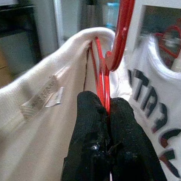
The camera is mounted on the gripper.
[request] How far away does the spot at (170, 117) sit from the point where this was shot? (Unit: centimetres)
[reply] Looks like 36.1cm.
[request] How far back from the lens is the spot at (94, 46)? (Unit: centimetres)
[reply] That's 14.8cm.
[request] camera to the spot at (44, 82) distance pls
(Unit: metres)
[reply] I'd estimate 0.132m.
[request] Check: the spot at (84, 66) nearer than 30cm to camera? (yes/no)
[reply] Yes
